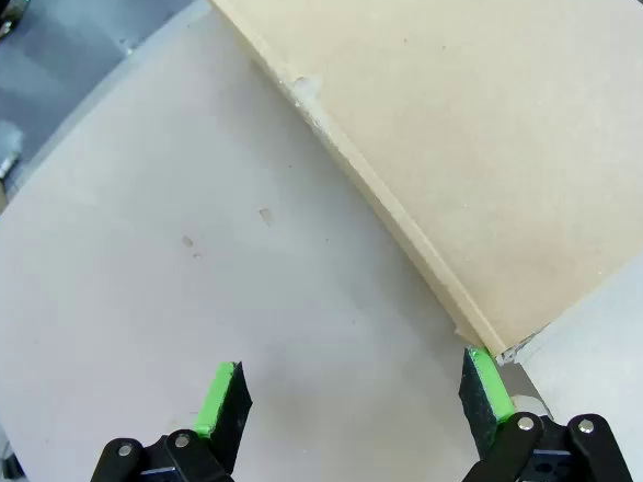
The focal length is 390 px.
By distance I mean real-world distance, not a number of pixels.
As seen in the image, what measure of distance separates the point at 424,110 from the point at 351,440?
19.9 centimetres

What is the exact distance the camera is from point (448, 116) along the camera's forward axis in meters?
0.13

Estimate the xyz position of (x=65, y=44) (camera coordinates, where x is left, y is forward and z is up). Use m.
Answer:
(1.004, 1.193, 0.782)

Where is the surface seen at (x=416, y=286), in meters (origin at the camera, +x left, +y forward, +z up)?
(-0.058, 0.235, -0.027)

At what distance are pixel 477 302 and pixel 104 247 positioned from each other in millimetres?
273

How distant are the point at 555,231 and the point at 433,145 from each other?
52mm

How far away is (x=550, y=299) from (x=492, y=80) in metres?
0.08

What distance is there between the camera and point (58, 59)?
121.3cm

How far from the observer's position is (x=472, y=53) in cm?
13.0

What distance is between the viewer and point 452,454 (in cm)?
21.6

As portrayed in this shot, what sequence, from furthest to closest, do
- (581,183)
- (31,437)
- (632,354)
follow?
(31,437) > (632,354) > (581,183)

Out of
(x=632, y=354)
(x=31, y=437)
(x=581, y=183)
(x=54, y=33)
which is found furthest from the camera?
(x=54, y=33)

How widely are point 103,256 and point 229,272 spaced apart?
11.3 centimetres

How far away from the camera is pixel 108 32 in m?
1.22

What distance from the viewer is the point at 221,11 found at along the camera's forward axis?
0.17 metres

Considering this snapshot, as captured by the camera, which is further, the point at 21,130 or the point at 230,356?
the point at 21,130

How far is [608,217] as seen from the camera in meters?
0.11

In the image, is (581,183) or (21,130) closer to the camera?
(581,183)

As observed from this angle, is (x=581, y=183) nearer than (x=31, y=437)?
Yes

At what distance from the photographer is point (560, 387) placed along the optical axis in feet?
0.68

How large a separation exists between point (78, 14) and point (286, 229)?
155.6 cm

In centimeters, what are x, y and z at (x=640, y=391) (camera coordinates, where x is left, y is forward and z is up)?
(-22.0, 19.5, -10.1)

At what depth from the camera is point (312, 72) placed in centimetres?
14.7
